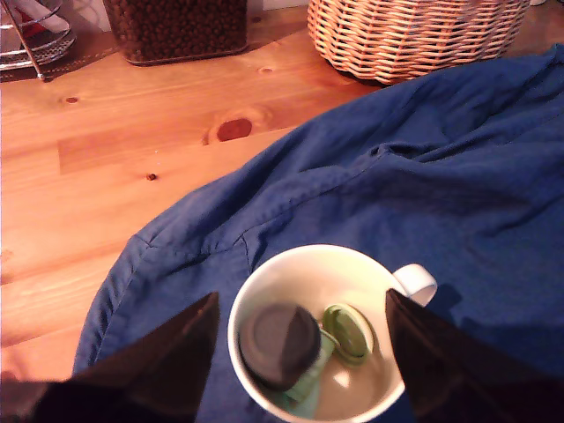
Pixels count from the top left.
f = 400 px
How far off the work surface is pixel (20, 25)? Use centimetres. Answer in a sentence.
It's 5.7 centimetres up.

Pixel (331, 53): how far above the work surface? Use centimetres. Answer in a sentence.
It's 2.9 centimetres up.

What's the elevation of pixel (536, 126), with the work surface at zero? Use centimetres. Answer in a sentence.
Its height is 4.2 centimetres.

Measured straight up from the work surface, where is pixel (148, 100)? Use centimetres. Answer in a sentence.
Its height is 0.0 centimetres.

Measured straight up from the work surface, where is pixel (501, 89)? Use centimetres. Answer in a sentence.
Its height is 3.2 centimetres.

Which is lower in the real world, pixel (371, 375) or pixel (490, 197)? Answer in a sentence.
It's pixel (490, 197).

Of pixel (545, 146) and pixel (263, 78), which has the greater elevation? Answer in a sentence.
It's pixel (545, 146).

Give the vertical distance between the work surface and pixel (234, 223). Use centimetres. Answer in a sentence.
It's 1.8 centimetres up.

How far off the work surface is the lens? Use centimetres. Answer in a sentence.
It's 25.1 centimetres up.

